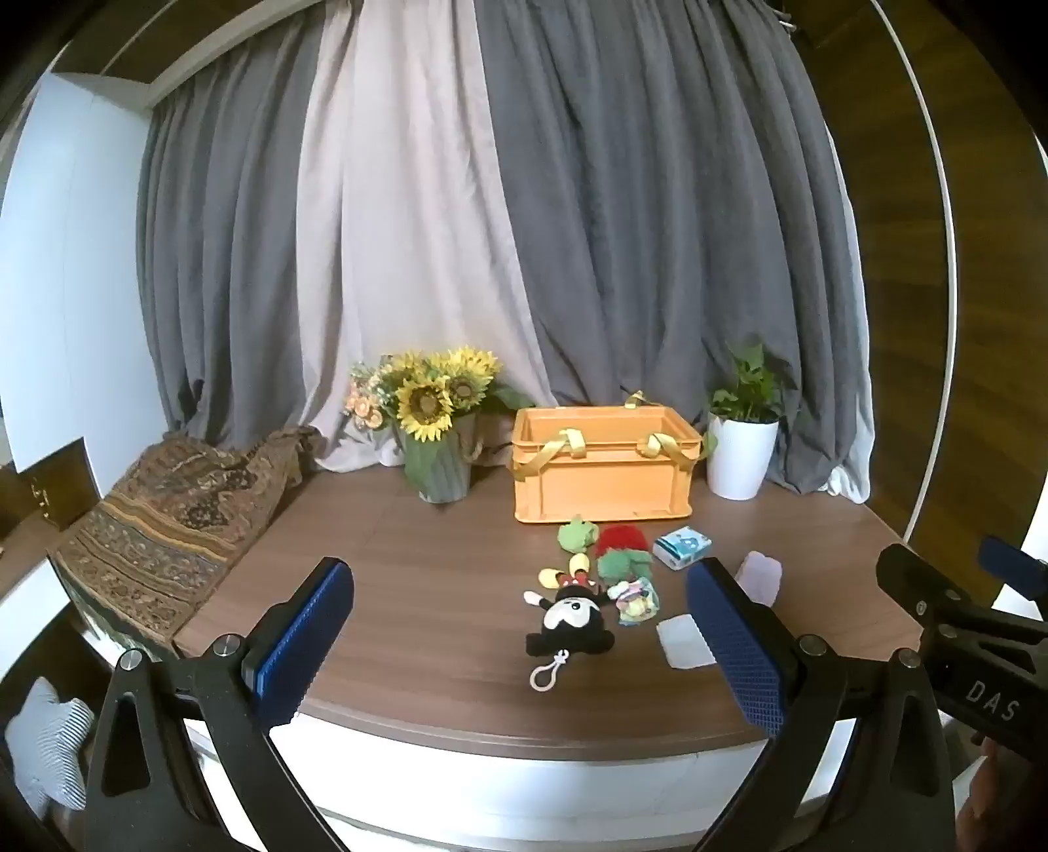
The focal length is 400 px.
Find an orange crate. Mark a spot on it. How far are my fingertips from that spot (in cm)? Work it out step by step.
Where the fingertips would meet: pixel (518, 551), depth: about 13.1 cm
Orange crate: pixel (601, 466), depth: about 59.7 cm
Forward = object depth - fingertip depth = 59.7 - 13.1 = 46.6 cm
Right of the fingertips: about 12.4 cm
Down from the fingertips: about -0.4 cm
Straight-line distance = sqrt(forward^2 + right^2 + down^2) = sqrt(46.6^2 + 12.4^2 + (-0.4)^2) = 48.2 cm
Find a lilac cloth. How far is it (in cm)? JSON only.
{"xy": [760, 575], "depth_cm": 42.2}
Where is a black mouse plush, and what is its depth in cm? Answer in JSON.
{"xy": [572, 618], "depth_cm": 37.8}
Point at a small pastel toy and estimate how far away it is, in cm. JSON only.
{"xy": [636, 600], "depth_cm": 41.1}
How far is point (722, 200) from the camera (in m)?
0.59
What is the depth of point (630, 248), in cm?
67.3
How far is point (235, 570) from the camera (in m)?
0.51
